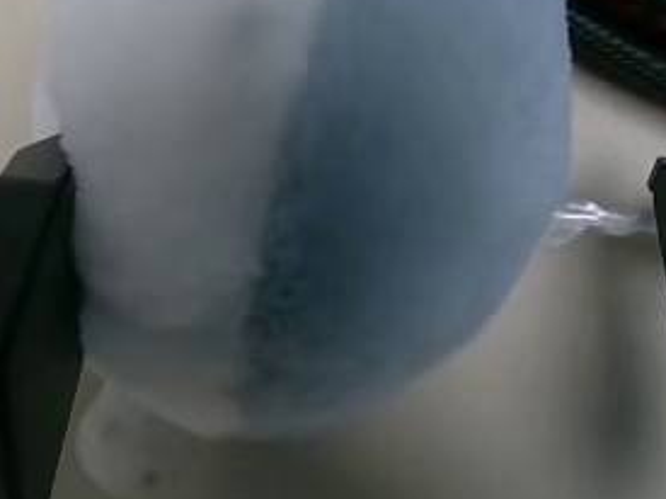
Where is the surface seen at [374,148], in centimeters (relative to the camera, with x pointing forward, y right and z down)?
(9.7, 0.4, -1.0)

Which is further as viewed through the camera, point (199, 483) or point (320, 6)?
point (199, 483)

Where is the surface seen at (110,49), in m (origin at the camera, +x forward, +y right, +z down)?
(0.100, -0.024, -0.021)

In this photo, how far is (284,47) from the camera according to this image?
0.092 meters

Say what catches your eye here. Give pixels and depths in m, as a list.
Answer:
- fluffy white-grey pompom [308,61]: 0.092 m

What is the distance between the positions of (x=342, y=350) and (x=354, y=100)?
30 millimetres

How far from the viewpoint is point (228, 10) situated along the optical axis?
0.093 meters

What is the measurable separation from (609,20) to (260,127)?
87mm

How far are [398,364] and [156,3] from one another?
0.050 metres

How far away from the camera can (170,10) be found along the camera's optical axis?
3.77 inches

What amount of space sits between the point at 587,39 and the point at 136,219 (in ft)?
0.294

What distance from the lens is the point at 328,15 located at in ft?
0.297

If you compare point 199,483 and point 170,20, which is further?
point 199,483

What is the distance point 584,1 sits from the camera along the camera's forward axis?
0.159 metres

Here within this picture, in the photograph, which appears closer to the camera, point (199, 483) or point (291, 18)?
point (291, 18)

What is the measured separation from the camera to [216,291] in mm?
104

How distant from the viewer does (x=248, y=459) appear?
0.153 m

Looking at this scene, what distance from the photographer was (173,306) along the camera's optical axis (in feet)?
0.352
